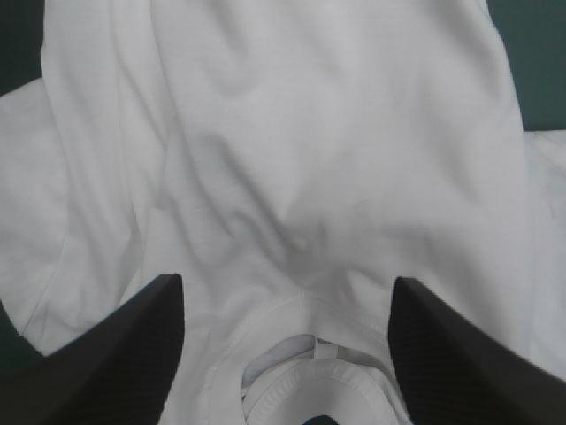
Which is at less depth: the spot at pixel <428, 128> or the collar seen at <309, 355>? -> The spot at pixel <428, 128>.
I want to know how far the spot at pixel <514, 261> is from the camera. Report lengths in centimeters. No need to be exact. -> ~19 cm.
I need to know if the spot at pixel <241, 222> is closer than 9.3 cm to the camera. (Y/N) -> N.
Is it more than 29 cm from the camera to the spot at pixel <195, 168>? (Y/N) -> N.
